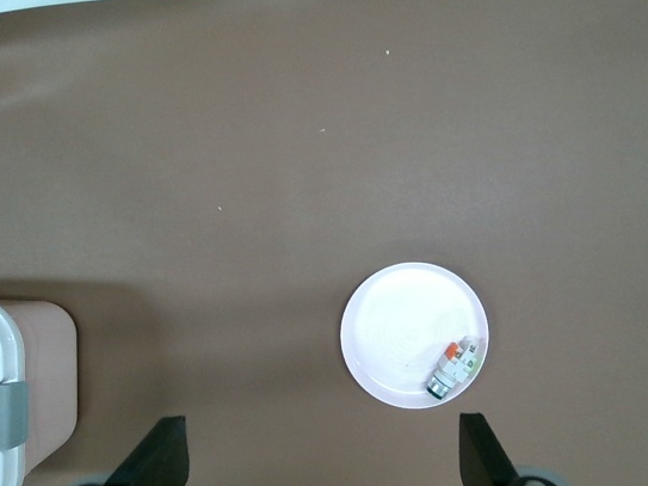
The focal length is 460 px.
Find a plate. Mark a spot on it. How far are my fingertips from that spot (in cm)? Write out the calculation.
Where the fingertips would meet: pixel (323, 423), depth ≈ 16.4 cm
Plate: pixel (413, 309), depth ≈ 58.9 cm
Forward = object depth - fingertip depth = 58.9 - 16.4 = 42.5 cm
Right of the fingertips ≈ 8.7 cm
Down from the fingertips ≈ 1.0 cm
Straight-line distance = sqrt(forward^2 + right^2 + down^2) = sqrt(42.5^2 + 8.7^2 + 1.0^2) = 43.4 cm
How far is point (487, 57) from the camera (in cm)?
58.2
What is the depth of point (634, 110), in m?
0.575
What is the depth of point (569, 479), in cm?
58.9
